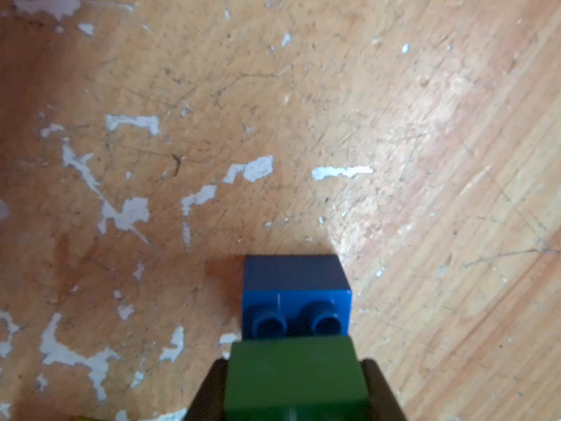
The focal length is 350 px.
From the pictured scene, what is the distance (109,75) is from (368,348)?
0.119 m

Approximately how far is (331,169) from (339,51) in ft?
0.106

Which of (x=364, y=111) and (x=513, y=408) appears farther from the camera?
(x=513, y=408)

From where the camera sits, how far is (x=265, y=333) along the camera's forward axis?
0.100 m

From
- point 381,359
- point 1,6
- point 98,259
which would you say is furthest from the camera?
point 381,359

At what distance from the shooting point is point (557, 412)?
15.4 centimetres

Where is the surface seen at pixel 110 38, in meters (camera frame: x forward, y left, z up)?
(0.090, 0.044, 0.042)

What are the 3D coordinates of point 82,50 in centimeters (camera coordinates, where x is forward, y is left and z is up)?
(9.1, 5.1, 3.9)

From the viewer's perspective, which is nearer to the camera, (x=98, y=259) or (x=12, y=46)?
(x=12, y=46)

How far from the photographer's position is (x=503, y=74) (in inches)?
3.97

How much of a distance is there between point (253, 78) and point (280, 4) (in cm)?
1.9

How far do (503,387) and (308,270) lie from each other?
0.104 m

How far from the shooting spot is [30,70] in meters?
0.092

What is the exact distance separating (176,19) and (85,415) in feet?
0.420

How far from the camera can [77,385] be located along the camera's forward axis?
12.8cm

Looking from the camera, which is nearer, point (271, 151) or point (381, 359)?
point (271, 151)

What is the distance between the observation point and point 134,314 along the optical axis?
12.0cm

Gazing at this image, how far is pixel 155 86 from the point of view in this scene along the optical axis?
3.74 inches

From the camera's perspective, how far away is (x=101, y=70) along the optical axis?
0.304ft

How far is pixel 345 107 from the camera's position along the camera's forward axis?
0.331ft

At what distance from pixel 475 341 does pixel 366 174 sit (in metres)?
0.080

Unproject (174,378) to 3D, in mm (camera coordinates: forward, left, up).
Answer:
(130, 37, -54)

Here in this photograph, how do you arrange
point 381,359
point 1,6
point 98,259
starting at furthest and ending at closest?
point 381,359
point 98,259
point 1,6
